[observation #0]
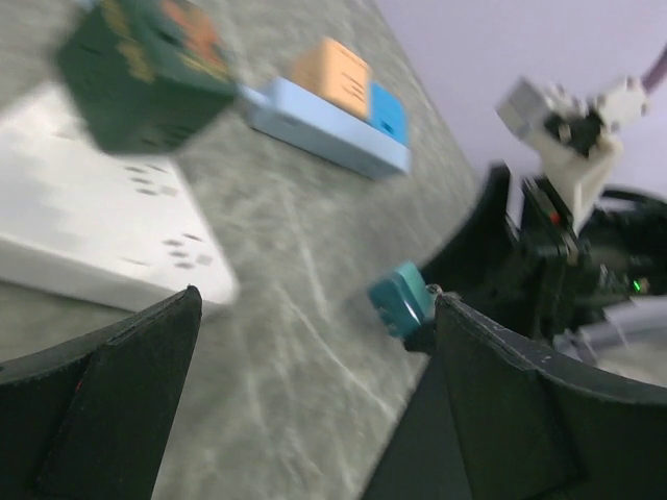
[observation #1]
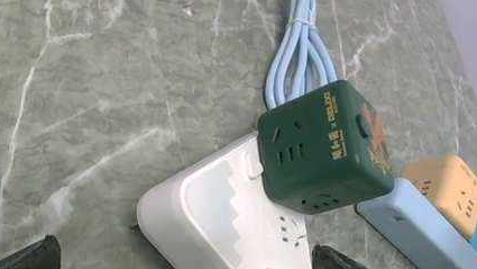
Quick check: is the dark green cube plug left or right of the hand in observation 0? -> left
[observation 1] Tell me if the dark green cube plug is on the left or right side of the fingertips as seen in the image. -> right
